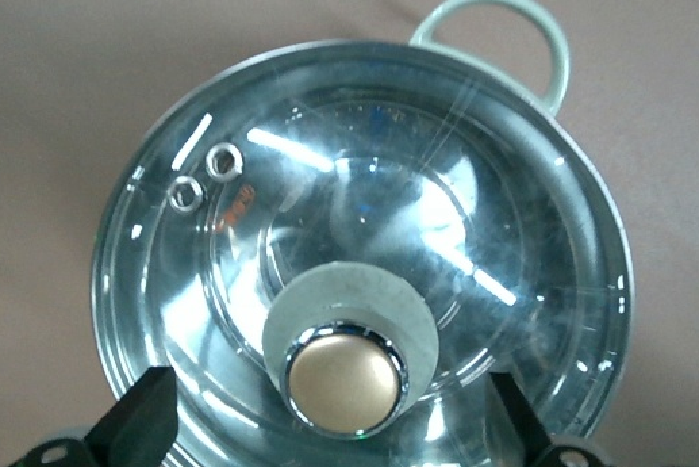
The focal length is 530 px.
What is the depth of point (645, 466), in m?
0.386
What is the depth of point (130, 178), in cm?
22.5
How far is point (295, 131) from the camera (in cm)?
22.9
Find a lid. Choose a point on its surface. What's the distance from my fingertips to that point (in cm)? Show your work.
Where the fingertips would meet: pixel (332, 399), depth ~ 16.4 cm
Lid: pixel (272, 157), depth ~ 23.1 cm
Ahead = object depth - fingertip depth = 23.1 - 16.4 = 6.7 cm
Right of the fingertips ~ -3.0 cm
Down from the fingertips ~ -8.1 cm
Straight-line distance = sqrt(ahead**2 + right**2 + down**2) = sqrt(6.7**2 + (-3.0)**2 + (-8.1)**2) = 10.9 cm
